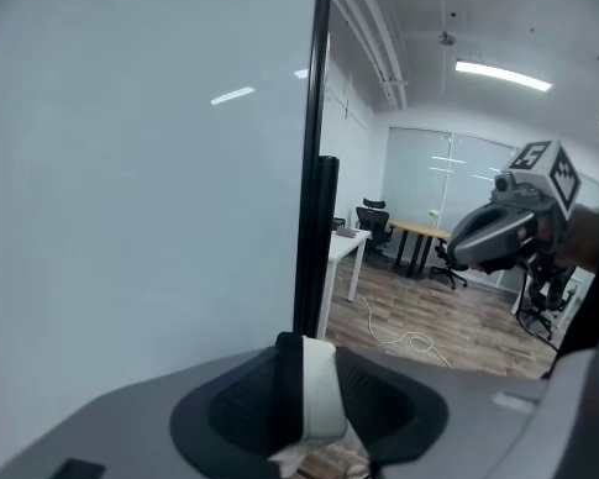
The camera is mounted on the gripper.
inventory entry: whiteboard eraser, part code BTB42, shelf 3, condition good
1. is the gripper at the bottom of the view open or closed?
closed on a white and black object
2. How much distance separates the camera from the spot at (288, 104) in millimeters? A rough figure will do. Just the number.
109
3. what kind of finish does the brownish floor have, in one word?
wood-grain
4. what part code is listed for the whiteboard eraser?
the whiteboard eraser's part code is BTB42.
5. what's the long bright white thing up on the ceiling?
a strip light
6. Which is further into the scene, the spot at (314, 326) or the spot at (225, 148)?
spot at (314, 326)
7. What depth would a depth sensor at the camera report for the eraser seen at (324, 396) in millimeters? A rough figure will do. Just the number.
88
